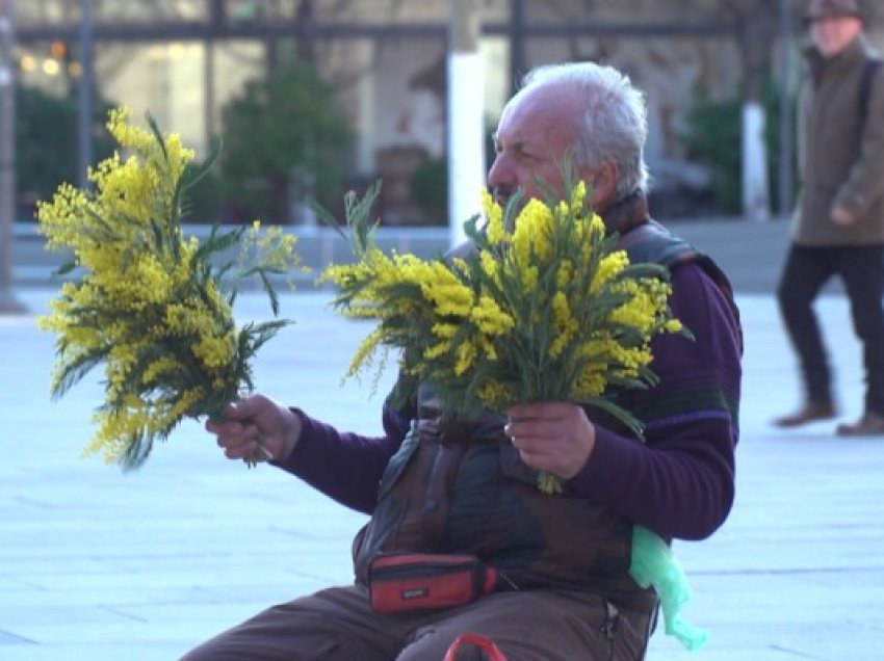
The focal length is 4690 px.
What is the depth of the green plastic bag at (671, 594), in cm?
751.2
